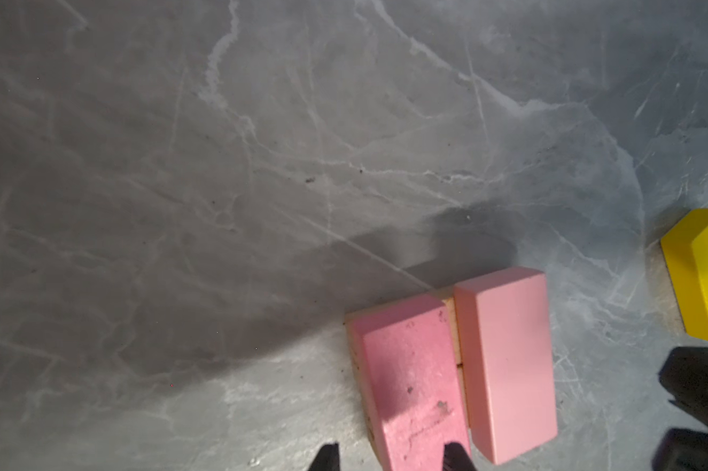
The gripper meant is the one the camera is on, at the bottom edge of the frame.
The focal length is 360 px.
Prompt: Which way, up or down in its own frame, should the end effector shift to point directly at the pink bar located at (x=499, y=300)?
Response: To aim directly at the pink bar located at (x=499, y=300), the end effector must shift, in its own frame, up.

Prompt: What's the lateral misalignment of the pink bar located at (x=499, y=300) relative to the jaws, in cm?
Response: For the pink bar located at (x=499, y=300): 3.7 cm to the right.

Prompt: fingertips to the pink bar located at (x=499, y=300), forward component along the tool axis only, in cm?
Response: Roughly 3.9 cm.

